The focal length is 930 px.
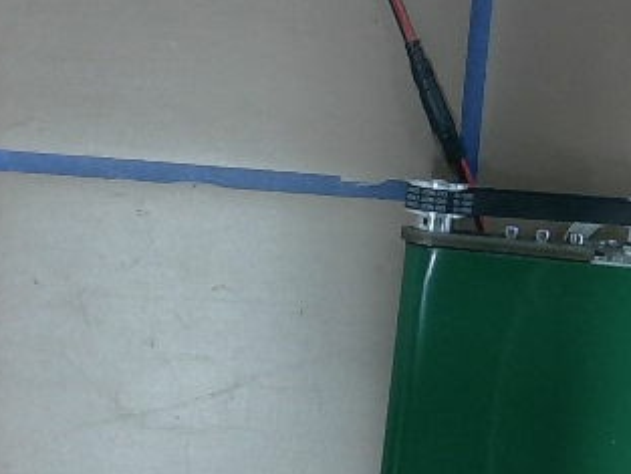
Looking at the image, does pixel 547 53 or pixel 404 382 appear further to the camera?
pixel 547 53

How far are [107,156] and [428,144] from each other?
0.154m

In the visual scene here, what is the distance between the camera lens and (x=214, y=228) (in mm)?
465

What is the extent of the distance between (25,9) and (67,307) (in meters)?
0.142

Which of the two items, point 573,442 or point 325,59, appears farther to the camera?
point 325,59

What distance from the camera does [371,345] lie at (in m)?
0.470

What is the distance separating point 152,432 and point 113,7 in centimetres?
20.8

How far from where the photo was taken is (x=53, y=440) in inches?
19.00

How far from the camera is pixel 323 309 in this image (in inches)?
18.43

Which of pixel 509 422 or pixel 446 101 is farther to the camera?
pixel 446 101

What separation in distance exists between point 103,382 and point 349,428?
125 mm

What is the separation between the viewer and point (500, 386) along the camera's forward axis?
1.306ft

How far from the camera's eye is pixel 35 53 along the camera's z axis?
0.457 m

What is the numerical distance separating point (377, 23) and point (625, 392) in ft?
0.676

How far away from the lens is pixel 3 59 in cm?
45.8

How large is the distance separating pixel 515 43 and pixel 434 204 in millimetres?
107

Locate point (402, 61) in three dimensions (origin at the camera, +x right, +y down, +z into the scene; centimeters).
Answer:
(4.2, -8.4, 45.0)

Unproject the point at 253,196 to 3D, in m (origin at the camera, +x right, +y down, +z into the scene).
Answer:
(-0.030, -0.019, 0.462)

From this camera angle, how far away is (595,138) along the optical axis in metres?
0.451

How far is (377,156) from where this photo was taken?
45.7cm

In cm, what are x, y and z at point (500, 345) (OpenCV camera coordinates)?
(8.0, 4.7, 39.6)
